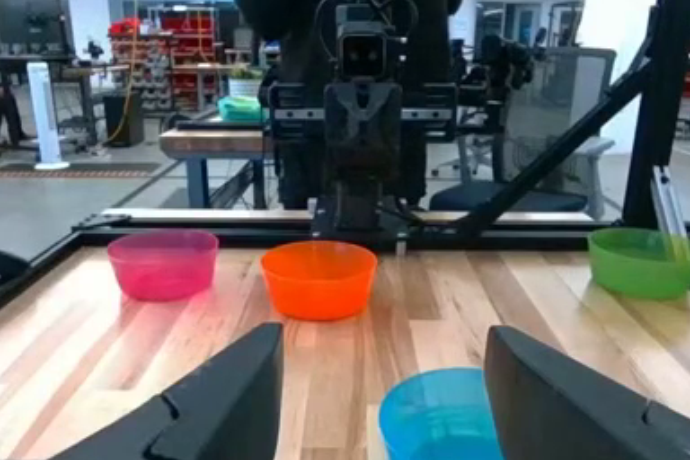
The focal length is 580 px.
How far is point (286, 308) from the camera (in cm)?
57.2
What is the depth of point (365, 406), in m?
0.434
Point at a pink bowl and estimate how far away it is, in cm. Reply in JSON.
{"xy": [160, 257], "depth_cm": 61.3}
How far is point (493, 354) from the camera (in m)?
0.102
